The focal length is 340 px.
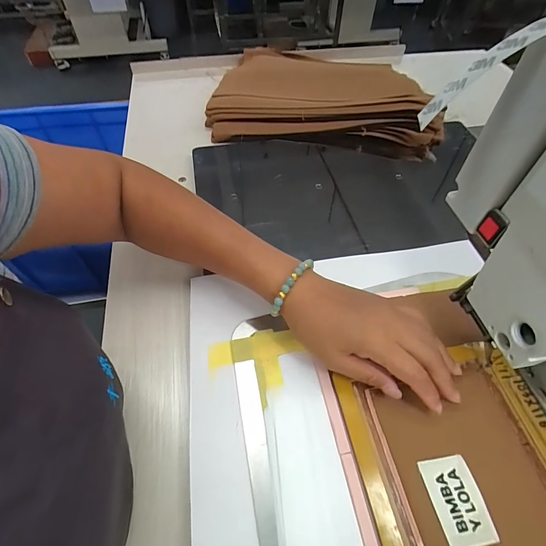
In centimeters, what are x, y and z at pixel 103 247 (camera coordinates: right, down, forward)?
(-30.4, -4.5, 60.2)

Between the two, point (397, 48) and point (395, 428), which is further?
point (397, 48)

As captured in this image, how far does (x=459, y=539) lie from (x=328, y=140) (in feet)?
1.67

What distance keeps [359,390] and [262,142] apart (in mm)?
410

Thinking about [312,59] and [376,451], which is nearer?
[376,451]

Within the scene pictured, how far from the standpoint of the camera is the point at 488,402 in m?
0.31

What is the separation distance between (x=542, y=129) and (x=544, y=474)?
265 millimetres

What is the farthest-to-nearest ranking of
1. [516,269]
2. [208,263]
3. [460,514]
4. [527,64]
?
[208,263], [460,514], [516,269], [527,64]

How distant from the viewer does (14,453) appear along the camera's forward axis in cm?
16.7

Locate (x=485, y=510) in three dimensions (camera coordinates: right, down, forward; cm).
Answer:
(16.1, 18.0, 26.0)

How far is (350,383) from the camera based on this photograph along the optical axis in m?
0.31

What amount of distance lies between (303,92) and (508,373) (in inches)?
19.20

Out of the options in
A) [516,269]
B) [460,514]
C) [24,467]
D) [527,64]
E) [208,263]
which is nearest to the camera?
[24,467]

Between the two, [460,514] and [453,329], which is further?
[453,329]

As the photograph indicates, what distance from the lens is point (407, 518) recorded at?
255mm

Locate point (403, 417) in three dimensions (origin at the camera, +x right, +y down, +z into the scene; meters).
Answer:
(0.113, 0.126, 0.297)

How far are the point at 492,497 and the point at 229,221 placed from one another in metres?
0.32

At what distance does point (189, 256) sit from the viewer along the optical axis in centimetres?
34.9

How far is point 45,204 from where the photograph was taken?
292 mm

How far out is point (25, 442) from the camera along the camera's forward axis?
0.563ft

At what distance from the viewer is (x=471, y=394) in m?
0.31

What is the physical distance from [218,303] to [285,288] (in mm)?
103

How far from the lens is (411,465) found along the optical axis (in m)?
0.28
